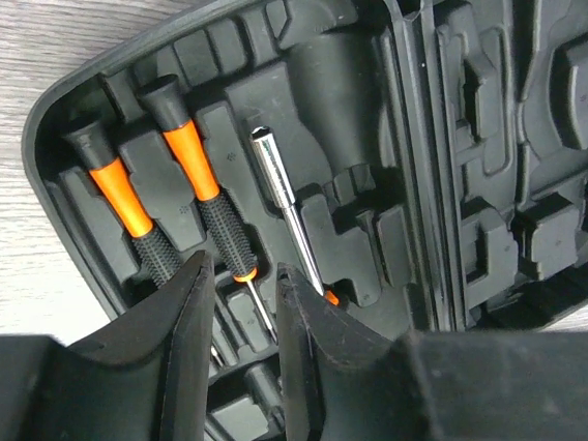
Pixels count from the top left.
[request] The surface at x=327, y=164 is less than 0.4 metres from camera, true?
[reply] Yes.
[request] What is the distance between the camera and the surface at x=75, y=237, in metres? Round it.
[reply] Approximately 0.15 metres.
